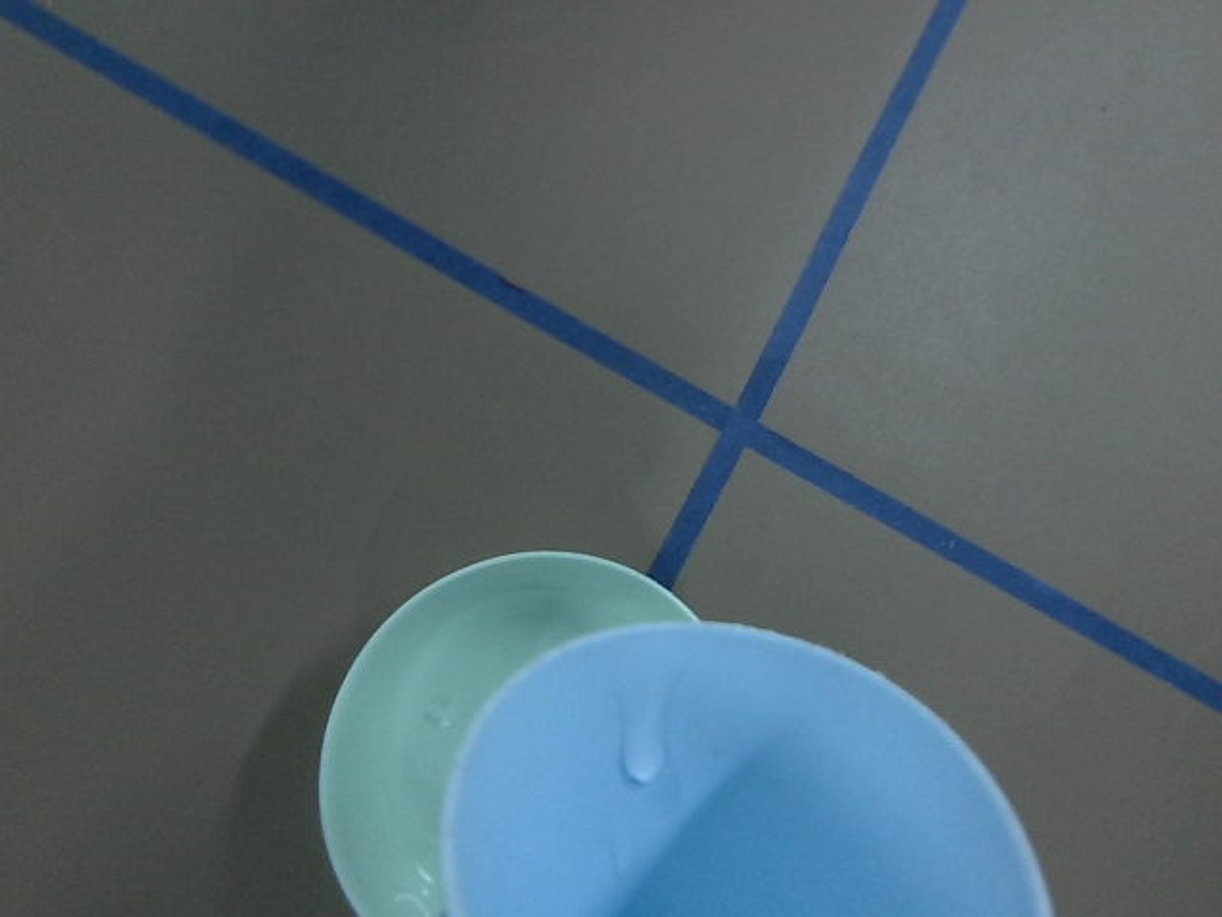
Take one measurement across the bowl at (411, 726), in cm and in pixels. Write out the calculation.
Physical size ≈ 10.6 cm
Edge pixels: (332, 864), (592, 558)
Size in the image = √((592 - 332)² + (864 - 558)²) = 402 px
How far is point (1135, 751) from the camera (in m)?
0.316
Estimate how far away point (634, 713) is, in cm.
15.8
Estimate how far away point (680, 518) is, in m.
0.304
